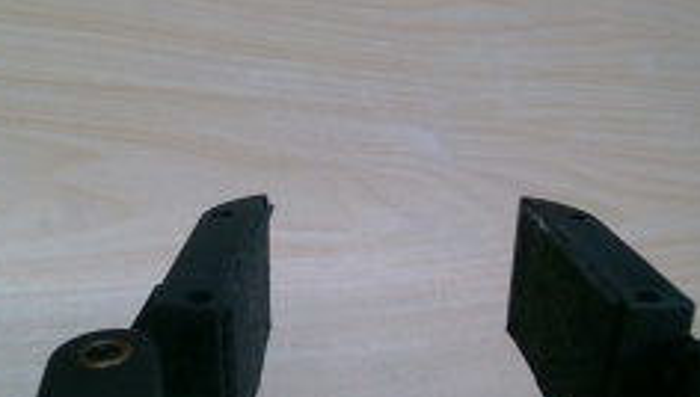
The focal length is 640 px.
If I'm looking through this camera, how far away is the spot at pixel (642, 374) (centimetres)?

7.9 centimetres.

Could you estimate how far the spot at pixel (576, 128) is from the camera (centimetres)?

29.7 centimetres.

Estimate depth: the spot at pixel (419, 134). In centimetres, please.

26.0 centimetres.

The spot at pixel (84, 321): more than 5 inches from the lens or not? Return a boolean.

True

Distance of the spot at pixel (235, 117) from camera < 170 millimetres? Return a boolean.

False

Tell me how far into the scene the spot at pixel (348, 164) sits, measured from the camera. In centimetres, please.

23.8 centimetres.

